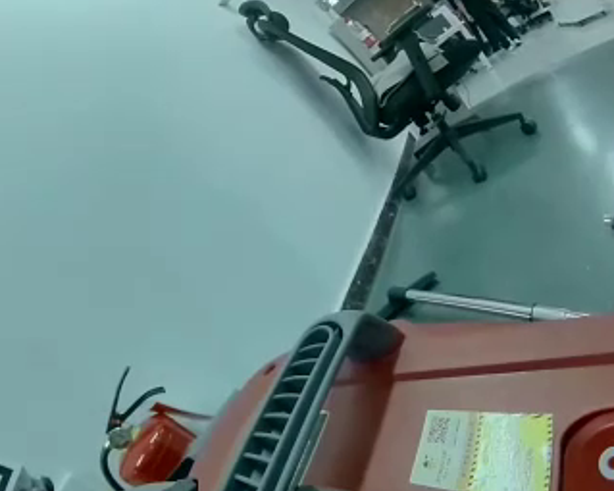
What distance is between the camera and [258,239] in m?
0.787

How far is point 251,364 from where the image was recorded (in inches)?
24.18

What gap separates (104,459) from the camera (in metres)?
0.287

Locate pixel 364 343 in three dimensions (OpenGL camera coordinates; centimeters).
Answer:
(2.7, -4.2, -12.5)

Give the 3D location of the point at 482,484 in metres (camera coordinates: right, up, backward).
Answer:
(0.060, -0.067, -0.066)

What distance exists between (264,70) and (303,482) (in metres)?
1.399

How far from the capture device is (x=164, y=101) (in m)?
0.771

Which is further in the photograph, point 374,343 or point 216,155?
point 216,155

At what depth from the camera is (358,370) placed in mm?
135

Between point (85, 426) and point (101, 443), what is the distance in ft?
0.137

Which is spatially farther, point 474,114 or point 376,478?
point 474,114

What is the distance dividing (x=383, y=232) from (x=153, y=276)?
97.6cm

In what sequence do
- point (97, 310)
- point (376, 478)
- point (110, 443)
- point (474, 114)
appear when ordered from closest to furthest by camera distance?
point (376, 478)
point (110, 443)
point (97, 310)
point (474, 114)

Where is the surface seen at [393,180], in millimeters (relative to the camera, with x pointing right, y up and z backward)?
(455, 353, -1604)

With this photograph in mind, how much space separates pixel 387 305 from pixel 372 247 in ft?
1.142

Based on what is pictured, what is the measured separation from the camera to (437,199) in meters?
1.290

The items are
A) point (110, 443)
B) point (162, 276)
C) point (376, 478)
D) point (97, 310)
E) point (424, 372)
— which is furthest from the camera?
point (162, 276)

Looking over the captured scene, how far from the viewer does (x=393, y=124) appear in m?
1.257

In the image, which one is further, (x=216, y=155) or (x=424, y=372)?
(x=216, y=155)

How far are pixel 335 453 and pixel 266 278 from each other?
65.7cm

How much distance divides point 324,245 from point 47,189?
0.772 meters

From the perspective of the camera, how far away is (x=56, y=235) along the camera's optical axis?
1.445 feet

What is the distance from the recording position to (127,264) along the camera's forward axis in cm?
51.7
